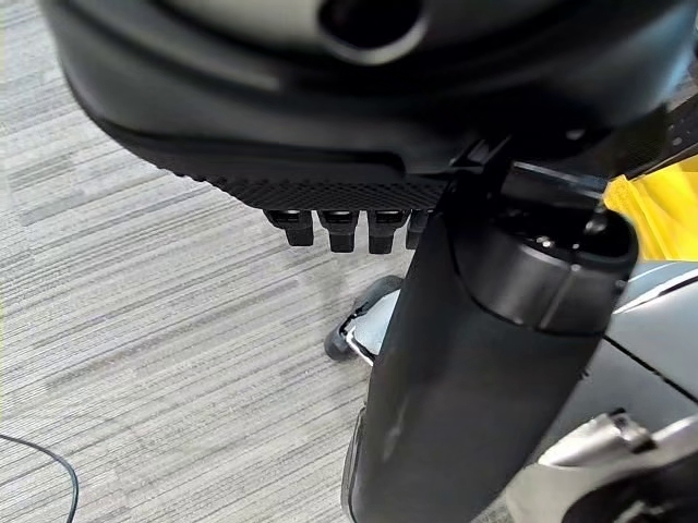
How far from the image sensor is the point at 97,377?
527 millimetres

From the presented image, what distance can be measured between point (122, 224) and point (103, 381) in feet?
0.83

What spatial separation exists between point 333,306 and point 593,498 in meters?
0.50

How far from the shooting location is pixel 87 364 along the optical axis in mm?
527

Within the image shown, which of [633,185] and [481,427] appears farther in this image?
[633,185]

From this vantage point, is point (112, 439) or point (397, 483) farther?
point (112, 439)

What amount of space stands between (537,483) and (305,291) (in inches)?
19.59

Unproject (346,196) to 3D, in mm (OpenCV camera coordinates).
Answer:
(-4, -18, 78)

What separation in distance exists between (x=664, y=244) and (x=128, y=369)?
2.647ft

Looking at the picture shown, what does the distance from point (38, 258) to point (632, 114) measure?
2.457 feet

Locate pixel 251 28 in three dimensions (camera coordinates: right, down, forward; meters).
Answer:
(-0.013, -0.027, 0.037)

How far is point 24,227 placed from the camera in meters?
0.54

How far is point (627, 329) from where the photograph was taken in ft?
0.39

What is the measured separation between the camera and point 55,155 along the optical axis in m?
0.55

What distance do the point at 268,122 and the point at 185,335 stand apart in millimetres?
579

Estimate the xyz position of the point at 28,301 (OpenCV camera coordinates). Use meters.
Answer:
(-0.539, 0.044, 0.529)

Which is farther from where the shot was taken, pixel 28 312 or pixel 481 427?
pixel 28 312

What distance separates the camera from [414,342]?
6.2 centimetres

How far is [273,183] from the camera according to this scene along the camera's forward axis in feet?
0.22

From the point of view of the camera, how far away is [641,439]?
64 mm

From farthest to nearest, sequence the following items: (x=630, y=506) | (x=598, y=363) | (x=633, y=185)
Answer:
(x=633, y=185) > (x=598, y=363) > (x=630, y=506)

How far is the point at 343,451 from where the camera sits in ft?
1.81

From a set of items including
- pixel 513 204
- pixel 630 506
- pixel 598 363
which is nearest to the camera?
pixel 513 204
